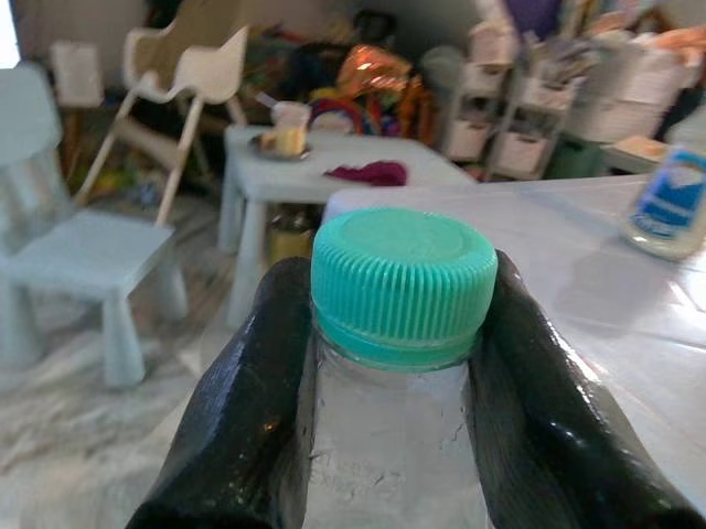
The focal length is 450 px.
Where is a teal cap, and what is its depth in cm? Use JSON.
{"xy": [403, 278], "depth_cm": 6.4}
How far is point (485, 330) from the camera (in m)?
0.07
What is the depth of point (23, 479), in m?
0.85
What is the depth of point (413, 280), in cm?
6.4
